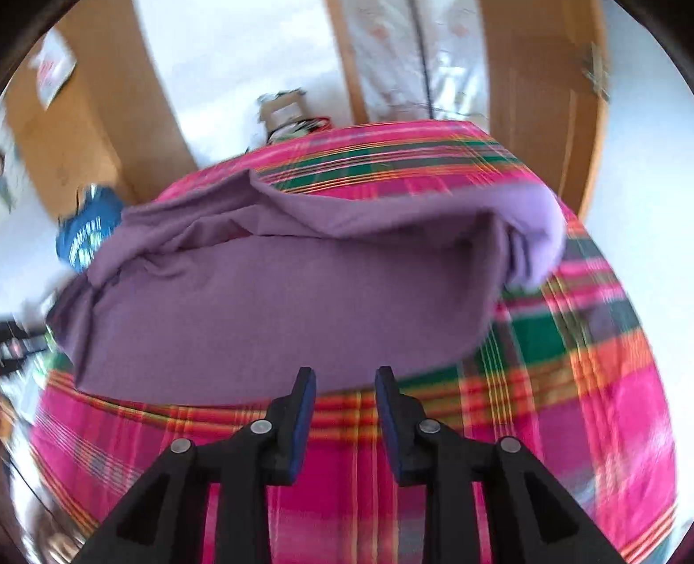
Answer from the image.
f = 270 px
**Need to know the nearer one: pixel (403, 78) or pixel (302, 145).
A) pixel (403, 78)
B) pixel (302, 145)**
B

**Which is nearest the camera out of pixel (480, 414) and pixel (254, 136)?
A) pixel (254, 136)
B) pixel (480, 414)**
B

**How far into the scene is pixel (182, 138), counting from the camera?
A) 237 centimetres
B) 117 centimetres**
B

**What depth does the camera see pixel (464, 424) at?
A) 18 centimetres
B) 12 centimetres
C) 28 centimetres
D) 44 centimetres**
B

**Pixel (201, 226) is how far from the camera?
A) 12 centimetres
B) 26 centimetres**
B

